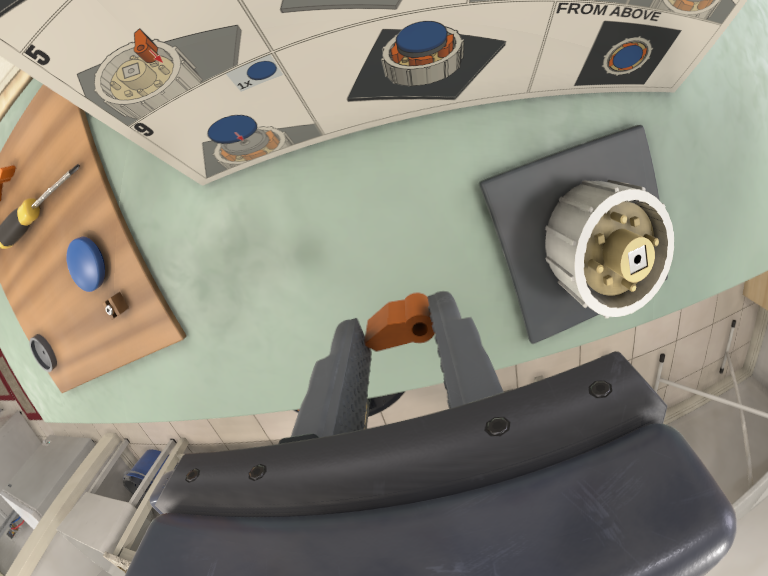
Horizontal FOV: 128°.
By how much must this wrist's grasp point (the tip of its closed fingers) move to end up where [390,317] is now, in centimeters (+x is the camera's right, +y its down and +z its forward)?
(-0.4, -0.4, -0.4)

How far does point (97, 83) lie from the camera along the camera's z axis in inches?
4.30

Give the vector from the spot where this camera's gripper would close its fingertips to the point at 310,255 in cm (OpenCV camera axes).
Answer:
(-6.5, -4.3, 11.5)

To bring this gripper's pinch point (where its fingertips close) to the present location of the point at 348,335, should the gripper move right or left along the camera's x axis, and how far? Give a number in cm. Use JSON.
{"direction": "left", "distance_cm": 2.1}

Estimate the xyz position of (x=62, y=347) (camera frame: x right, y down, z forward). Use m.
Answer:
(-0.438, 0.081, 0.317)

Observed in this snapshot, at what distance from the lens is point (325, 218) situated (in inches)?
10.16

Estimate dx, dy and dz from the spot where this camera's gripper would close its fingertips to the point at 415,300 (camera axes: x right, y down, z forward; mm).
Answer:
(8, -11, 2)

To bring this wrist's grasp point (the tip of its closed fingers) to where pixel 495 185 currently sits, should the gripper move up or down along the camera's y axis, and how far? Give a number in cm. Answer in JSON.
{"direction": "up", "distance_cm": 9.1}

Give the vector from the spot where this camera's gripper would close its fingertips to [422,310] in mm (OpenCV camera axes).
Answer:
(10, -7, -8)

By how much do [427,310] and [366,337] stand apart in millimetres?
30

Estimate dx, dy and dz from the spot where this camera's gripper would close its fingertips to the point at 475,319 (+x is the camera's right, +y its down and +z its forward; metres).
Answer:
(0.072, 0.010, 0.132)

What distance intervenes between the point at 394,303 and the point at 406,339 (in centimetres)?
2.2

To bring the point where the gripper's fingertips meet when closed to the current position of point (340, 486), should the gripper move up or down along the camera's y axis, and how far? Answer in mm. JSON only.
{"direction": "down", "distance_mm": 19}

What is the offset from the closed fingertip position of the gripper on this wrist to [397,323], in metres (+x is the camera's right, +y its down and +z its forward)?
(-0.001, -0.002, -0.010)

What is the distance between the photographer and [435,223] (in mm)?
257

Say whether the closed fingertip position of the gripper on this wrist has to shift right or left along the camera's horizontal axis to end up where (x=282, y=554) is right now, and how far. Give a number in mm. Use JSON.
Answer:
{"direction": "left", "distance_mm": 23}

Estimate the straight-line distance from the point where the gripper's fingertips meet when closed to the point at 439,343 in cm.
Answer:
4.5

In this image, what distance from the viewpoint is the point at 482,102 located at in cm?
21.4

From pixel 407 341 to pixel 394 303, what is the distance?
23mm

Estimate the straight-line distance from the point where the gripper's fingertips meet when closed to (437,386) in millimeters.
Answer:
1315
